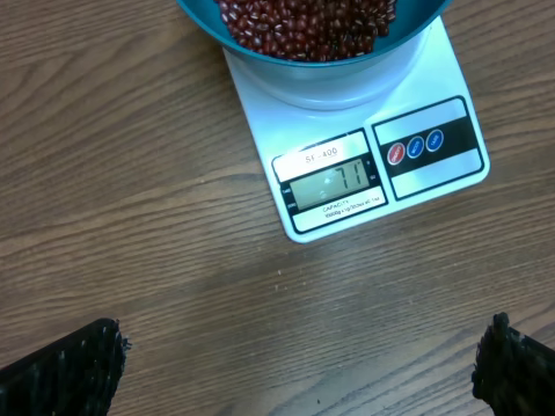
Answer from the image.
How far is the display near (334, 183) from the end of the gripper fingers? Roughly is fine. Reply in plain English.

Straight-line range from the fingertips to the display near (334, 183): 7 inches.

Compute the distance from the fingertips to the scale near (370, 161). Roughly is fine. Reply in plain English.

Measured from the fingertips, the scale near (370, 161) is 7 inches away.

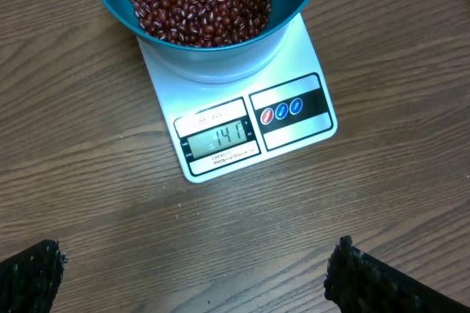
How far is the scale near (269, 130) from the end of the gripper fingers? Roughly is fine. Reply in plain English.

Straight-line range from the fingertips to the scale near (269, 130): 7 inches.

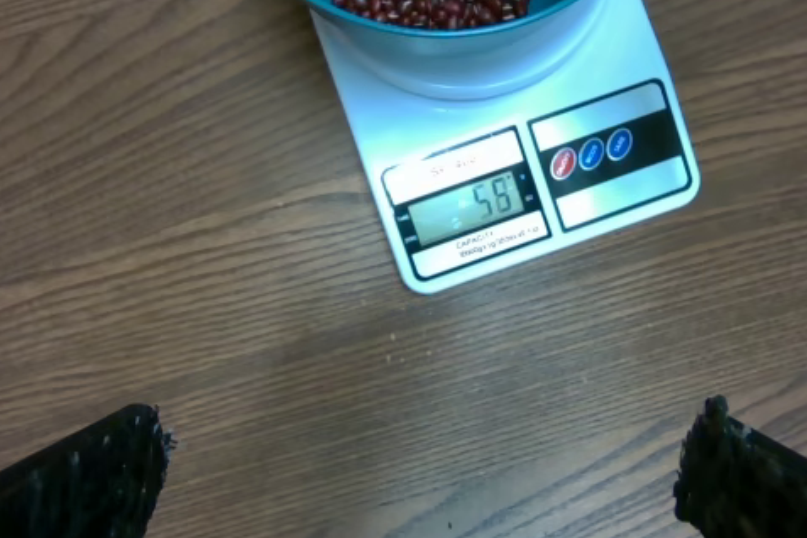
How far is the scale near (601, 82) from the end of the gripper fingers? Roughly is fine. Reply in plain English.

Straight-line range from the fingertips to the scale: 8 inches.

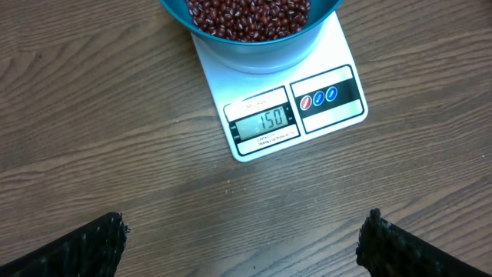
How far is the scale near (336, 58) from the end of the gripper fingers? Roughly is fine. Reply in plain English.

Straight-line range from the fingertips to the scale: 9 inches.

